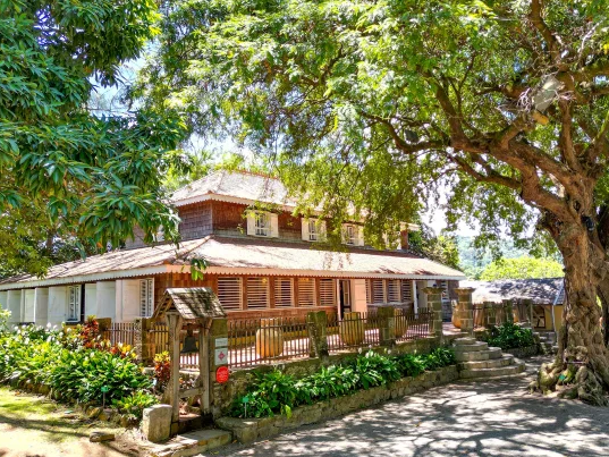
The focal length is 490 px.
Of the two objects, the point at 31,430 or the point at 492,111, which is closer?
the point at 31,430

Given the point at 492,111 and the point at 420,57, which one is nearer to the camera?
the point at 420,57

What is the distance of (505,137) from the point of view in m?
11.4

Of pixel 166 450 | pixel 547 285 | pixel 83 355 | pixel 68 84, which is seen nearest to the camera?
pixel 68 84

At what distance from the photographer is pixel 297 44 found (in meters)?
10.7

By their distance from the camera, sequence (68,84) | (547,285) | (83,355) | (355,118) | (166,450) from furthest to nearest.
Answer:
(547,285), (83,355), (355,118), (166,450), (68,84)

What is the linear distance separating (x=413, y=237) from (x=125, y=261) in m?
24.0

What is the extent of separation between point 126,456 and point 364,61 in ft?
27.3

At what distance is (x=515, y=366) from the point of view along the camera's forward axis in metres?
16.5

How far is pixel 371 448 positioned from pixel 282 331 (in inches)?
141

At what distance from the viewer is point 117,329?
43.9 feet

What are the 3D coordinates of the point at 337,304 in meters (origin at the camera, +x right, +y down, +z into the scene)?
(1.54, 3.54, 22.75)

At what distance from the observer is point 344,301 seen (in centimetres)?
2373

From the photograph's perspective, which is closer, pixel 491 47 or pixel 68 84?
pixel 68 84

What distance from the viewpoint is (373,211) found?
17176 millimetres

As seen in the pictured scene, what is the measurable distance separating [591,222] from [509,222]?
3835mm

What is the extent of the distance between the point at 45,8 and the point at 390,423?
33.6 feet

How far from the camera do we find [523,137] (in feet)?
41.7

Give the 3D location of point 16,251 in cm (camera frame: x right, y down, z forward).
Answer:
(-745, 59, 1271)

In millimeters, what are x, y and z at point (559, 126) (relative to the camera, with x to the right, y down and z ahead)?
(7314, -2925, 13897)

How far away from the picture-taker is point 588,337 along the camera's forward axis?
12.3 meters

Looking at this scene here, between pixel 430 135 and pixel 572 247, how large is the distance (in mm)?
5143

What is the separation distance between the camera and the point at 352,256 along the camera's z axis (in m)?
23.8
